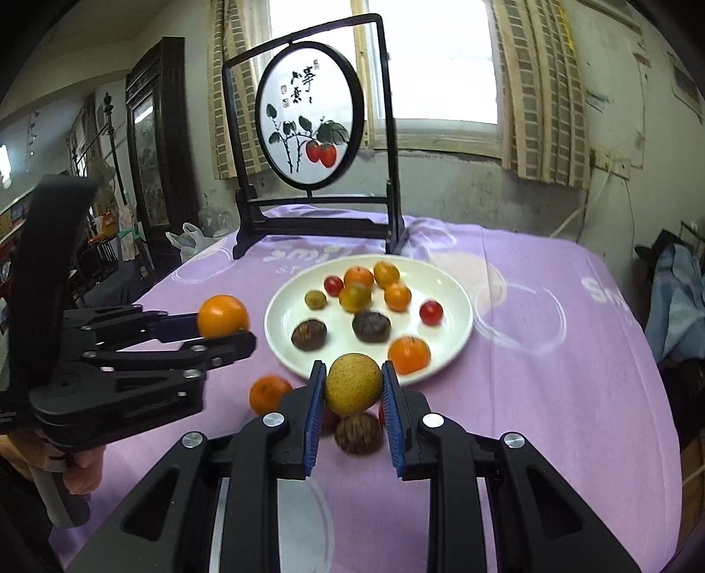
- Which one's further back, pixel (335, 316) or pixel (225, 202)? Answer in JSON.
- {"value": "pixel (225, 202)"}
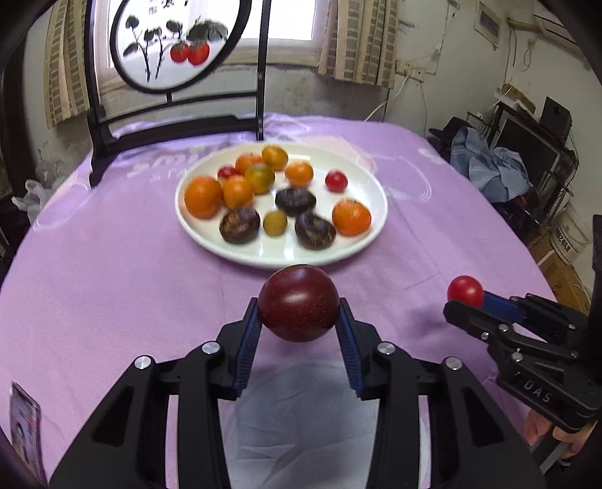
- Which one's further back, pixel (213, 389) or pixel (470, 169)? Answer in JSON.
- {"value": "pixel (470, 169)"}
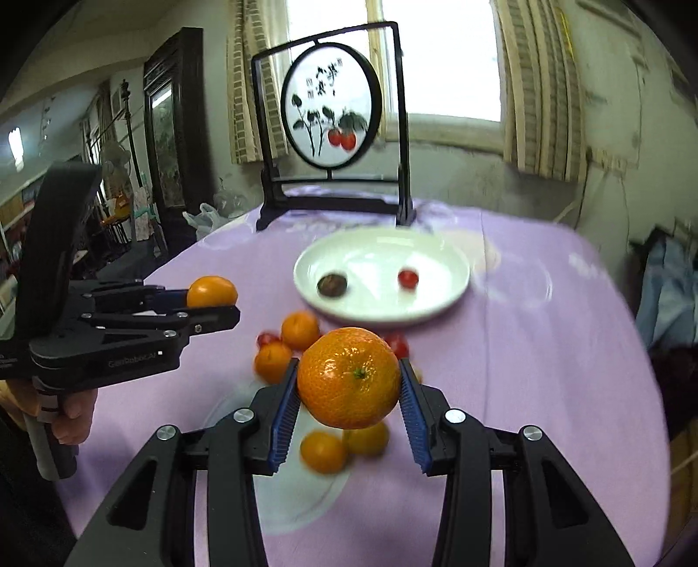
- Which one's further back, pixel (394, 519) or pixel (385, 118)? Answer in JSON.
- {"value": "pixel (385, 118)"}
